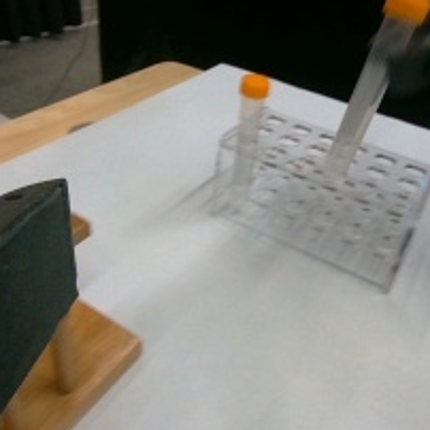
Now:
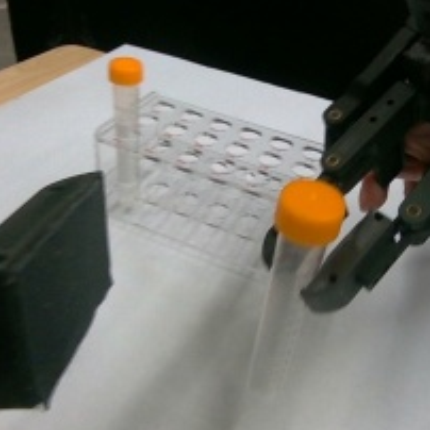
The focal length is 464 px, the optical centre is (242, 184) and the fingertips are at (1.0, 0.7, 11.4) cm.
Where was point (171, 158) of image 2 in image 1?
[285, 166]
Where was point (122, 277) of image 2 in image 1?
[233, 270]
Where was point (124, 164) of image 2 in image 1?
[240, 169]
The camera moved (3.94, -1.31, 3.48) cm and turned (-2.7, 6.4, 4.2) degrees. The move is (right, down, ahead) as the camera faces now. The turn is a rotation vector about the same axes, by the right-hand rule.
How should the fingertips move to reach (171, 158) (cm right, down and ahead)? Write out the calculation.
Same point in image 1: (285, 166)
Lens distortion: small
Corrected for the turn = (285, 166) rotated by (2.7, -6.4, -4.2) degrees = (231, 143)
Disparity in x = 231 - 171 = 60 px
Pixels from centre = 231 - 242 = -11 px
Depth = (focal length × move right - pixels from centre × move ahead) / disparity = (464 × 3.94 - (-11) × 3.48) / 60 = (1828.16 - (-38.28)) / 60 = 1866.44 / 60 = 31.1 cm
Right of the camera = (x - centre x) × depth / focal length = (171 - 242) × 31.1 / 464 = -4.8 cm
Down from the camera = (y - centre y) × depth / focal length = (158 - 184) × 31.1 / 464 = -1.7 cm
Offset = (right, down, depth) - fingertips = (-4.8, -1.7, 31.1) - (1.0, 0.7, 11.4) = (-5.8, -2.4, 19.7) cm
If I closed now, would that point be between the fingertips? no
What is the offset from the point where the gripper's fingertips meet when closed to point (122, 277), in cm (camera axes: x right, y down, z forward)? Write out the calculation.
Same point in image 1: (233, 270)
Lens distortion: small
Corrected for the turn = (233, 270) rotated by (2.7, -6.4, -4.2) degrees = (187, 250)
Disparity in x = 187 - 122 = 65 px
Pixels from centre = 187 - 242 = -55 px
Depth = (focal length × move right - pixels from centre × move ahead) / disparity = (464 × 3.94 - (-55) × 3.48) / 65 = (1828.16 - (-191.4)) / 65 = 2019.56 / 65 = 31.1 cm
Right of the camera = (x - centre x) × depth / focal length = (122 - 242) × 31.1 / 464 = -8.0 cm
Down from the camera = (y - centre y) × depth / focal length = (277 - 184) × 31.1 / 464 = 6.2 cm
Offset = (right, down, depth) - fingertips = (-8.0, 6.2, 31.1) - (1.0, 0.7, 11.4) = (-9.0, 5.5, 19.7) cm
If I closed now, would that point be between the fingertips? no
